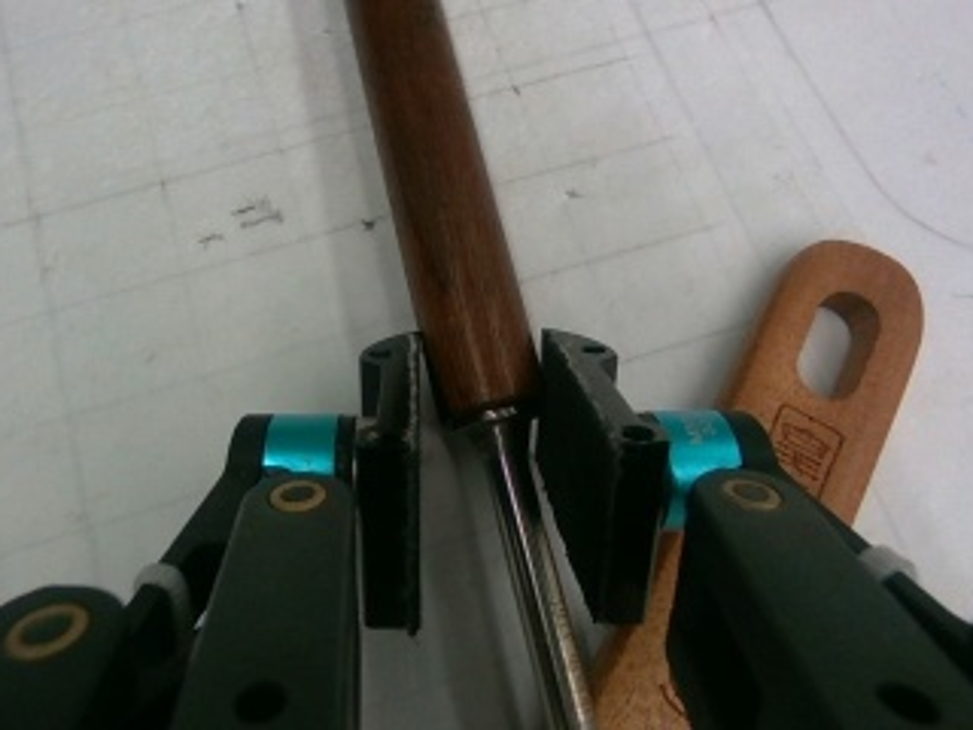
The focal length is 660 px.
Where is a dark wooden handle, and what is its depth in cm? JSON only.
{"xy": [463, 290], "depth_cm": 9.1}
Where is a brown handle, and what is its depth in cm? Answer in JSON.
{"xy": [840, 278], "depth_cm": 11.2}
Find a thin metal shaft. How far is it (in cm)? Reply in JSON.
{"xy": [500, 433], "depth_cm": 8.8}
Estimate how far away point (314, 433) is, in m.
0.075
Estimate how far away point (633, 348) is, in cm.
11.6
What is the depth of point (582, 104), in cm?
12.9
